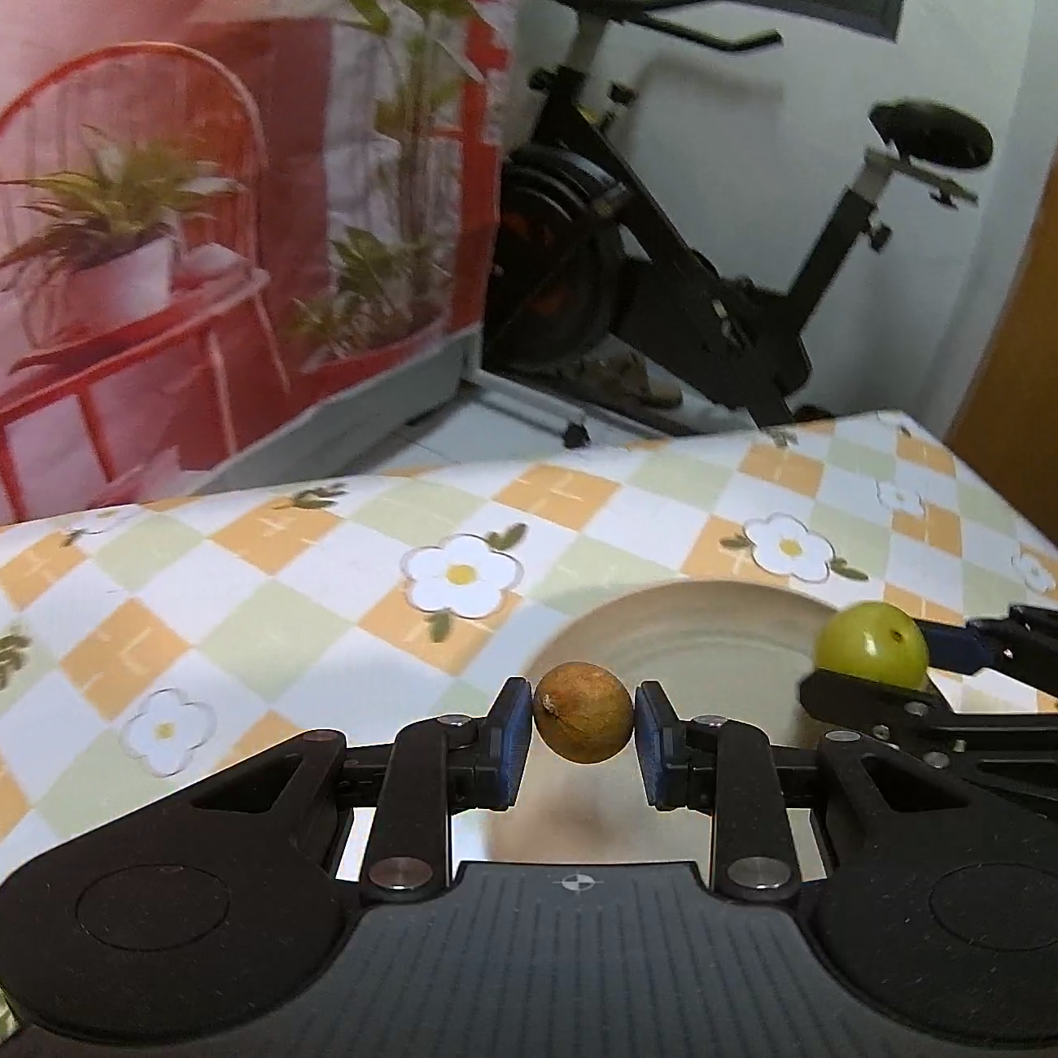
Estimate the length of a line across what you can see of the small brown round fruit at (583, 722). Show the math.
True size ≈ 2.6 cm
Endpoints: (583, 662), (583, 763)
Size in the image = 763 − 662 = 101 px
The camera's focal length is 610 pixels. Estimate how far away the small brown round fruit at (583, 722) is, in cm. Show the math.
Depth = focal length × true size / size in the image = 610 × 2.6 / 101 = 15.7 cm
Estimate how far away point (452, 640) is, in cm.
26.2
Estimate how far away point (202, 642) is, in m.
0.238
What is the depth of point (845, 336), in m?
1.199
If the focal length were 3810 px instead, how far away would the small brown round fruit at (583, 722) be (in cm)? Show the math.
Depth = focal length × true size / size in the image = 3810 × 2.6 / 101 = 98.1 cm
